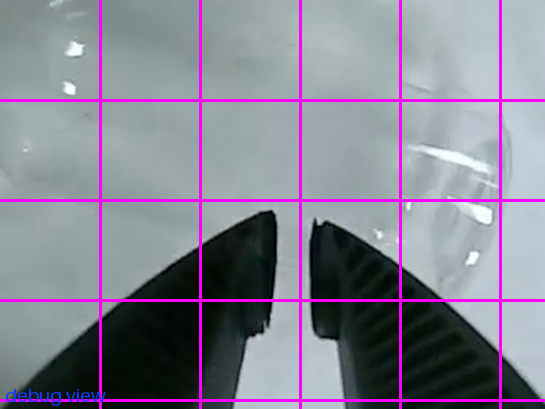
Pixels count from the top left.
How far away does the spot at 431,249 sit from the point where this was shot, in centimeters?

17.4 cm.

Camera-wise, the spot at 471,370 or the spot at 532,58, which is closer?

The spot at 471,370.

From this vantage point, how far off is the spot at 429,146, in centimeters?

16.2 cm.

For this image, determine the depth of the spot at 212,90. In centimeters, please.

16.3 cm.

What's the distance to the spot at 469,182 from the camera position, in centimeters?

16.5 cm.

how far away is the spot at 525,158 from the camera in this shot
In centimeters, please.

16.2 cm.

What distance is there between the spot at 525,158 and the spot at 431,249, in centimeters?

3.0 cm.

